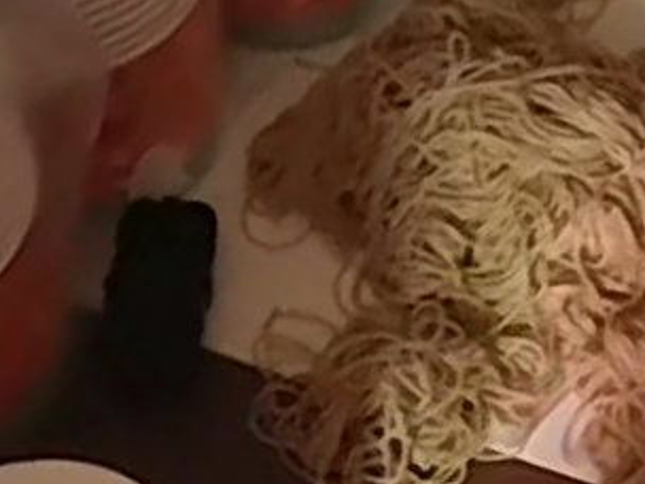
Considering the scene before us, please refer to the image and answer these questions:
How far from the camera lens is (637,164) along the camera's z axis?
68.3 centimetres

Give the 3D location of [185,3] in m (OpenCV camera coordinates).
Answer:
(-0.066, -0.114, 0.653)

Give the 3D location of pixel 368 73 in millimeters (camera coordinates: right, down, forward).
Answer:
(24, -88, 711)

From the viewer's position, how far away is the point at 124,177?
707 mm

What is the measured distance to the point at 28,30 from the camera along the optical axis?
53.3 centimetres

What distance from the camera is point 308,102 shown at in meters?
0.725

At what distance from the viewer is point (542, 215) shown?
66.1cm

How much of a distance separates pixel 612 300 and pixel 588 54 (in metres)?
0.135

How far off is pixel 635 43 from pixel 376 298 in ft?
0.777

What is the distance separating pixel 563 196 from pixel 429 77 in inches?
3.59

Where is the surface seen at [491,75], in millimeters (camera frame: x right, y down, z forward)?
(83, -82, 673)

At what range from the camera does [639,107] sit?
702 millimetres

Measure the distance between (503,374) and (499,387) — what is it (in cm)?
1.2

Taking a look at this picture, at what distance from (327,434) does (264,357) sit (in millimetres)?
63

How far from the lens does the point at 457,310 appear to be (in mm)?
669

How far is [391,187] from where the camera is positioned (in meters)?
0.695

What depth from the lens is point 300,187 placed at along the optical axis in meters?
0.726

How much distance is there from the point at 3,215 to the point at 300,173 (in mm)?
205
